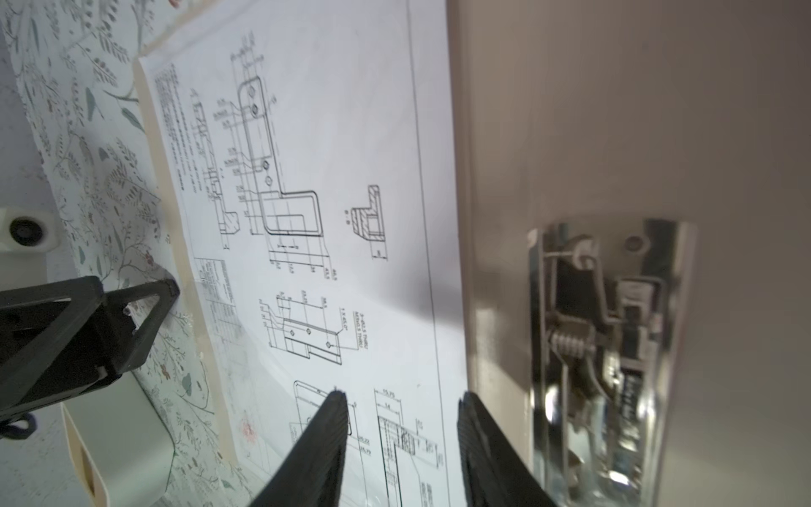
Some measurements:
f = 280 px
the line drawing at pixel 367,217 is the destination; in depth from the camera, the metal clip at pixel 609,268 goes farther
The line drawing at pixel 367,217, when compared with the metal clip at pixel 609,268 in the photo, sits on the left.
